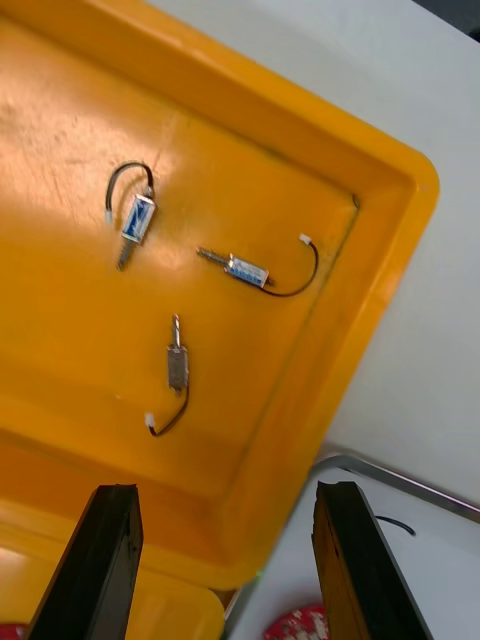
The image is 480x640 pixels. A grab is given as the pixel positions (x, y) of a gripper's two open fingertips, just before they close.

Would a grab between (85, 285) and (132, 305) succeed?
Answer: No

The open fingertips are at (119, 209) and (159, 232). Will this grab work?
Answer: Yes

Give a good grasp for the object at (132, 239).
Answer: [[111, 220], [159, 240]]

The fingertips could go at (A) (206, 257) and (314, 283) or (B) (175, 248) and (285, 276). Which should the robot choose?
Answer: B

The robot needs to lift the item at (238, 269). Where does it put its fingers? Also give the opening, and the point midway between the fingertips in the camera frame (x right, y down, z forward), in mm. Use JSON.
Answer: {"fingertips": [[221, 288], [239, 243]], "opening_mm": 35, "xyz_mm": [0, -33, 291]}

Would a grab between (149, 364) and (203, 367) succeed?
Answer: Yes

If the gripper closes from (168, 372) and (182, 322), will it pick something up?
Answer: No

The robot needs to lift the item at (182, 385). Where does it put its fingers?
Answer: [[153, 351], [200, 350]]

